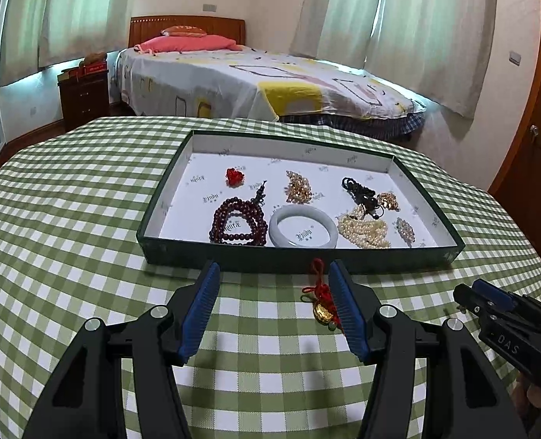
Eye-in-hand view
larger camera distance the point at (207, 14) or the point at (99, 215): point at (207, 14)
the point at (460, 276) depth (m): 0.22
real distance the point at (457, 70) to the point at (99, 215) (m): 1.83
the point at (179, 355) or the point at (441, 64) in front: point at (179, 355)
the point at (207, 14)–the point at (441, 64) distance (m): 2.34
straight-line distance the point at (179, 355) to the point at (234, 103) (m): 0.59
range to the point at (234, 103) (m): 0.55
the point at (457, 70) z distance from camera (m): 0.94
